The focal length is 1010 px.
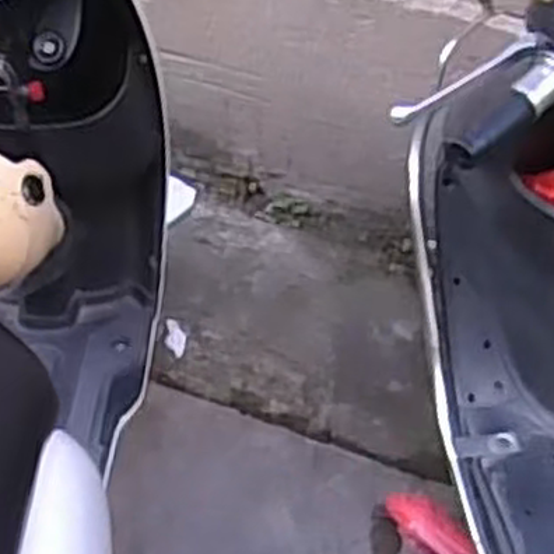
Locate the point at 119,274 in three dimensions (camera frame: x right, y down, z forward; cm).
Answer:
(-23.7, -0.2, 152.3)

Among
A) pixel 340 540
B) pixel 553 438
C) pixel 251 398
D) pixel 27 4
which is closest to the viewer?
pixel 27 4

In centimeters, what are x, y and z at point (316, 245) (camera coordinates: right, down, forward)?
(8.2, -6.3, 211.1)

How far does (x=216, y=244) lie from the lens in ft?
6.911

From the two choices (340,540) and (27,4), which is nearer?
(27,4)

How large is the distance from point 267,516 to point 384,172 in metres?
0.778

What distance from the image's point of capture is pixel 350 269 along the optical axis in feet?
6.902

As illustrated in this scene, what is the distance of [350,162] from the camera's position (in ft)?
6.820

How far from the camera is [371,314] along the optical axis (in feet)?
6.862

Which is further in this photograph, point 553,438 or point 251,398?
point 251,398

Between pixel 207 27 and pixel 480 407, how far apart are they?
3.230ft

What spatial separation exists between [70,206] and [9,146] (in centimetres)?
14.2

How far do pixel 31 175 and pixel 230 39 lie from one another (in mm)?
833

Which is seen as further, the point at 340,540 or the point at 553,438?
the point at 340,540

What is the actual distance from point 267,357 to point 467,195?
0.644 metres

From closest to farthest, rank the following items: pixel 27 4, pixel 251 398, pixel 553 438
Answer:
pixel 27 4, pixel 553 438, pixel 251 398

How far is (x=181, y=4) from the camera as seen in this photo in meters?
2.008

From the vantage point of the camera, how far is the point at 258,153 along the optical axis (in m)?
2.150

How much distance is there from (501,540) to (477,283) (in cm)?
35.6

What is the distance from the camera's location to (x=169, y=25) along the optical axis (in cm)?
204.2

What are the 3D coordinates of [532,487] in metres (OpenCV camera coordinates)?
(0.344, 0.284, 1.346)

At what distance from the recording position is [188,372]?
1.849 meters

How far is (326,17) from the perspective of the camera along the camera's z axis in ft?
6.296
